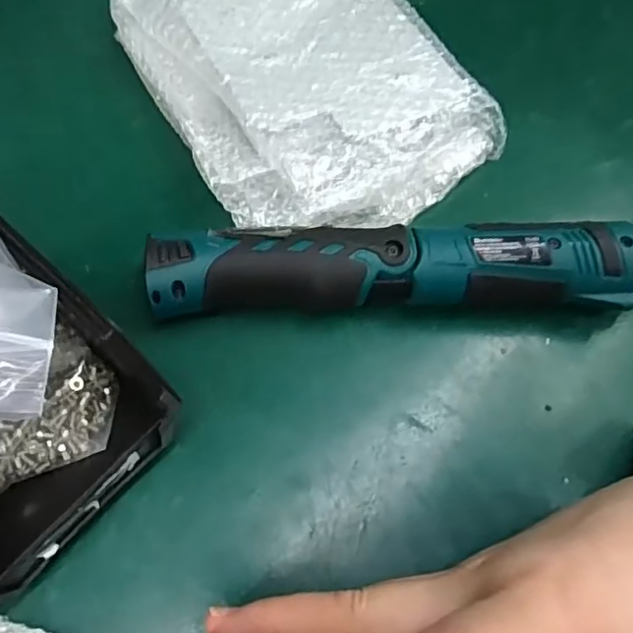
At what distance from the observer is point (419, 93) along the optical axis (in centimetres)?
33.8

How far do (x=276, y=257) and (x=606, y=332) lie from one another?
0.178 meters

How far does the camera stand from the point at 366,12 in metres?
0.364

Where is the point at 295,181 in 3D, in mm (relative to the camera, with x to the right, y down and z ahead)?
(-13, -70, 300)

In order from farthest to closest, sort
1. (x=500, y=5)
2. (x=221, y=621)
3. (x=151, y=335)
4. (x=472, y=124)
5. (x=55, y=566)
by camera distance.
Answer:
(x=500, y=5) > (x=472, y=124) > (x=151, y=335) > (x=55, y=566) > (x=221, y=621)

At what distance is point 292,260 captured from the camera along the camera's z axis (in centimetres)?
26.7

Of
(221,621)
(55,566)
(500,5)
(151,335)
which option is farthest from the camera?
(500,5)

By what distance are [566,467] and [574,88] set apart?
0.822 feet

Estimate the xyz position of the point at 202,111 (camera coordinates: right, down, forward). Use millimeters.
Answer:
(-65, -114, 320)

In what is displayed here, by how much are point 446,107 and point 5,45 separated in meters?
0.278

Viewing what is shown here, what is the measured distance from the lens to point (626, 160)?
377 millimetres

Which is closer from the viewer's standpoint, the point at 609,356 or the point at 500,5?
the point at 609,356

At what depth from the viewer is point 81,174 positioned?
0.322m

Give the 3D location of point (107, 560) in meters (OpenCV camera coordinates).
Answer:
(-0.089, 0.103, 0.235)

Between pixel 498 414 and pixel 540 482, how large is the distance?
0.113 ft

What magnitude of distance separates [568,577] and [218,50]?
1.012 ft

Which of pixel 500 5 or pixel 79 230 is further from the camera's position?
pixel 500 5

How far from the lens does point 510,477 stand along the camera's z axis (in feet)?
0.902

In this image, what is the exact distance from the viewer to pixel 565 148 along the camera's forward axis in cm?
37.1

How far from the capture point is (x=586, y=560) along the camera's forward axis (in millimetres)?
173

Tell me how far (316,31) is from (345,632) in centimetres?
31.8

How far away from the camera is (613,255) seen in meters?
0.286

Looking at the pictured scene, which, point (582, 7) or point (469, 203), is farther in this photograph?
point (582, 7)
